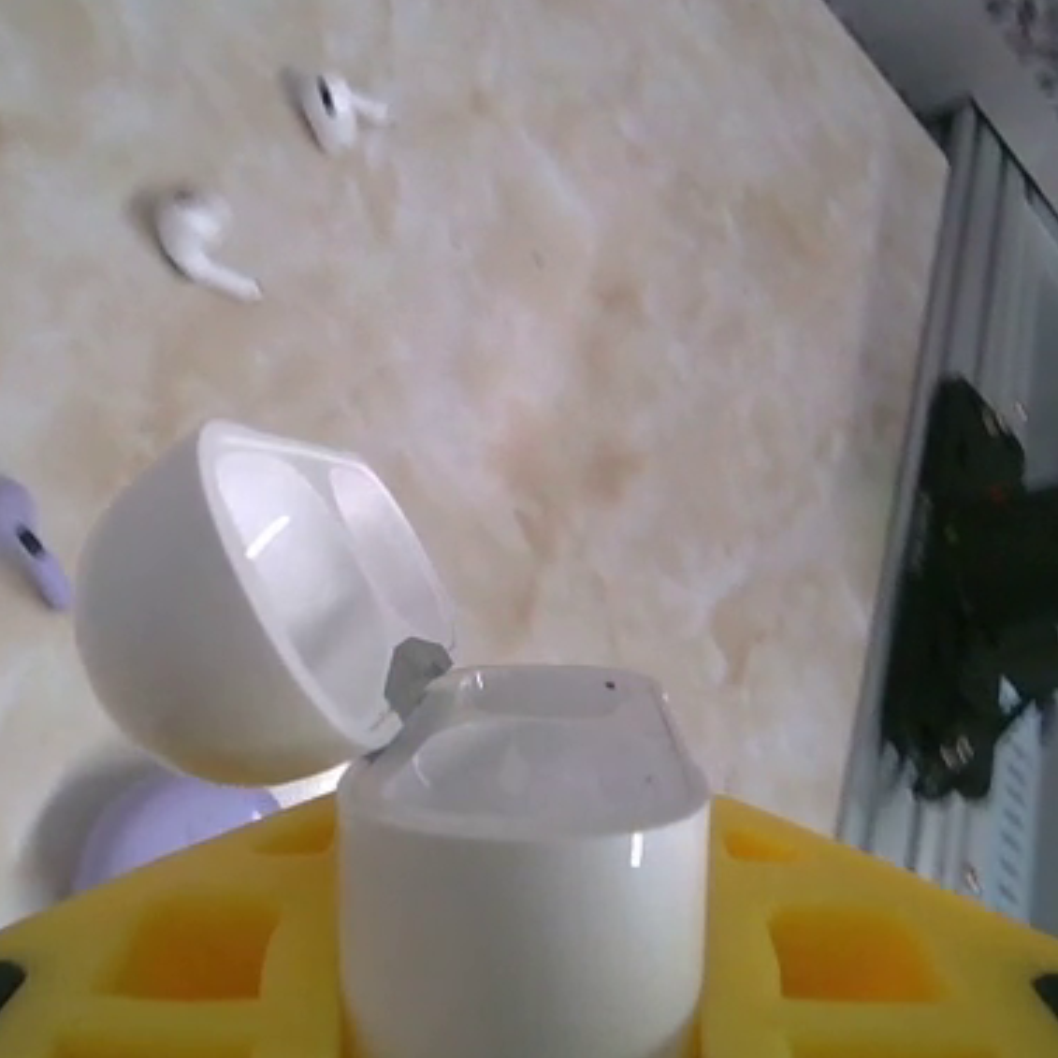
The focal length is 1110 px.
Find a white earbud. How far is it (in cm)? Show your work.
Location: (189, 217)
Edges: (181, 192), (219, 289)
Span in pixels = sqrt((219 - 181)^2 + (289 - 192)^2) = 104 px
Physical span: about 2.6 cm
Distance = focal length * physical span / span in pixels = 1110 * 2.6 / 104 = 27.8 cm
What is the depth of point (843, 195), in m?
0.532
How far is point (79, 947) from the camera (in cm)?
6.5
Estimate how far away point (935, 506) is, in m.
0.498
